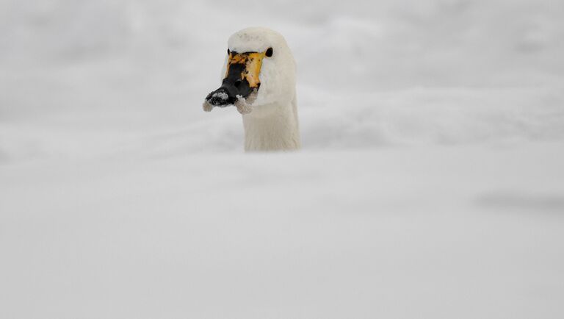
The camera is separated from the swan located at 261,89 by 108.5 centimetres.
